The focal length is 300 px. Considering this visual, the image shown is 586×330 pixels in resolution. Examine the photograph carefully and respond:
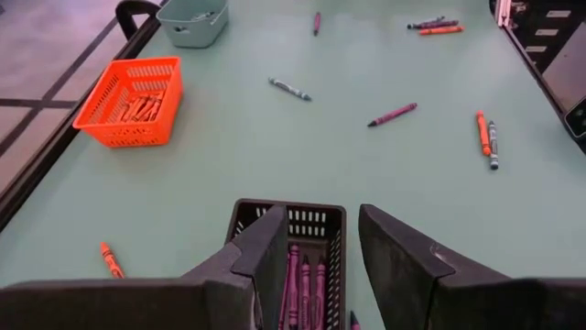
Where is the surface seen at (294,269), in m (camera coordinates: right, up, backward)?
(-0.001, -0.105, -0.309)

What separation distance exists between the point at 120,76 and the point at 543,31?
0.947 metres

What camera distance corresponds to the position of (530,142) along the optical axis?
1.453 feet

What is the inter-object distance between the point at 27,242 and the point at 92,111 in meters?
0.182

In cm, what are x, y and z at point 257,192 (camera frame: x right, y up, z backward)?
(-5.0, -3.3, -39.4)

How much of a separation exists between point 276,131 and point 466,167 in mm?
283

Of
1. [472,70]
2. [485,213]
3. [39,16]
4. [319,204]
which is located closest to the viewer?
[319,204]

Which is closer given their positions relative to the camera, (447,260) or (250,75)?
(447,260)

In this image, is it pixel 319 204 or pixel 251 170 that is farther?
pixel 251 170

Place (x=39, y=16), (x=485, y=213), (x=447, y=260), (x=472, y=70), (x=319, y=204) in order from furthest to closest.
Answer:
(x=39, y=16)
(x=472, y=70)
(x=485, y=213)
(x=319, y=204)
(x=447, y=260)

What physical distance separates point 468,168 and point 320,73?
29.9 centimetres

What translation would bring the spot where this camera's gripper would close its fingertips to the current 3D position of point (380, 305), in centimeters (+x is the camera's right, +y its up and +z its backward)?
(1.5, -2.1, 2.4)

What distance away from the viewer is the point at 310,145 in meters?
0.448

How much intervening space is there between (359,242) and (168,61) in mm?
398

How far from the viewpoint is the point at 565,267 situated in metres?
0.323

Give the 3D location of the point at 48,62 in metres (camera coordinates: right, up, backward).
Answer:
(-1.621, 0.692, -1.927)

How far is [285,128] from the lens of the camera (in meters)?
0.471

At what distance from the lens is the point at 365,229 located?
0.316ft

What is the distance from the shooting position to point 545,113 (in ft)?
1.580

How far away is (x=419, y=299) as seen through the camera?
0.064 m

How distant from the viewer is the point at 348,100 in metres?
0.508

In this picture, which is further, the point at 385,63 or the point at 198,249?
the point at 385,63

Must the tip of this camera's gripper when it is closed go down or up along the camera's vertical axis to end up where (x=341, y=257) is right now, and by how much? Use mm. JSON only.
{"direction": "down", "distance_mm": 65}

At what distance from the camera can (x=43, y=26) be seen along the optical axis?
2237 millimetres

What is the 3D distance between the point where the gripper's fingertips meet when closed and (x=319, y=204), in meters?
0.195

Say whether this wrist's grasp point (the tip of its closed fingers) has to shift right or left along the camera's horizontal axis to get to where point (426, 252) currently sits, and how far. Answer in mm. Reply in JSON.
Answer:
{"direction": "right", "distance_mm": 20}

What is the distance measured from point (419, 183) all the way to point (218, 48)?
0.485 meters
